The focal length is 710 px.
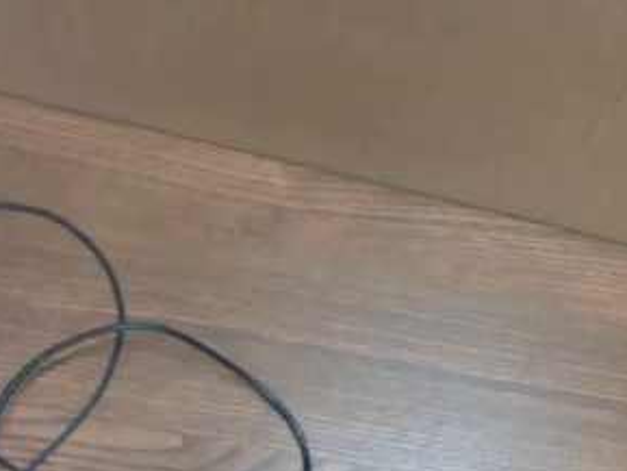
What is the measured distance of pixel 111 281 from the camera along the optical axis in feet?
1.930

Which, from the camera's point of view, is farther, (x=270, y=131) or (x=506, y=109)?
(x=270, y=131)

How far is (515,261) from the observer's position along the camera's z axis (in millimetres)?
631

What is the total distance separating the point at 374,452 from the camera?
0.538 meters

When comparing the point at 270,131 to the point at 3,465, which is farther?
the point at 270,131

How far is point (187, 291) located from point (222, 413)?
10.4 centimetres

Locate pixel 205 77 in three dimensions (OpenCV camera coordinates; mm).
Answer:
(-81, -123, 587)

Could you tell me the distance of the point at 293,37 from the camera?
530mm

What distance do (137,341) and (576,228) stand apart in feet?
1.325

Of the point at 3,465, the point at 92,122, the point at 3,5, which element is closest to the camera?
the point at 3,465

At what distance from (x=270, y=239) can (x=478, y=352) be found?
0.663 feet

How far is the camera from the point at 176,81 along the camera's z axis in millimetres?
601

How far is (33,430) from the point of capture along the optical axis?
0.530 m

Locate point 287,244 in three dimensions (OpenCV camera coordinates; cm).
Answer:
(-2.0, 0.8, 61.8)

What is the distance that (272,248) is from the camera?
0.615 meters

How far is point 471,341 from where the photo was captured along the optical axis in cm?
58.9

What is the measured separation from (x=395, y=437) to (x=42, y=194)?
0.345m

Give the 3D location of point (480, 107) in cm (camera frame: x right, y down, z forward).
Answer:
(13.1, -10.0, 54.5)

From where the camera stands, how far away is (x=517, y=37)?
0.479 m

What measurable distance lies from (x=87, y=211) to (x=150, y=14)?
17.0 cm

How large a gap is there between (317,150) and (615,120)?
0.837 ft

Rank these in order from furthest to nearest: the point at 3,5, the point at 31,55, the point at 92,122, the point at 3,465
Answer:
the point at 92,122, the point at 31,55, the point at 3,5, the point at 3,465

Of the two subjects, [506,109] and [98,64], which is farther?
[98,64]
